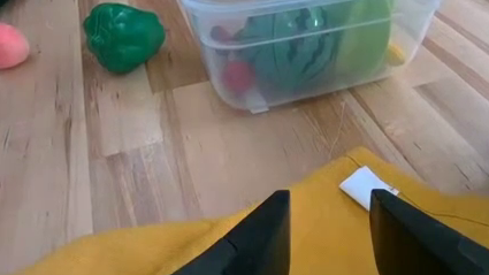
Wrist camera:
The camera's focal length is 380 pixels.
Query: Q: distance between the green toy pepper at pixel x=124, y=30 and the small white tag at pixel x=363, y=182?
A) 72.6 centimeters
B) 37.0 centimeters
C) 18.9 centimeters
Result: C) 18.9 centimeters
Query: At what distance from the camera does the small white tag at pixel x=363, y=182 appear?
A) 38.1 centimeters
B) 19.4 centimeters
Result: B) 19.4 centimeters
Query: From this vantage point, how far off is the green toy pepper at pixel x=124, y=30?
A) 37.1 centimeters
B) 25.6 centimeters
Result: B) 25.6 centimeters
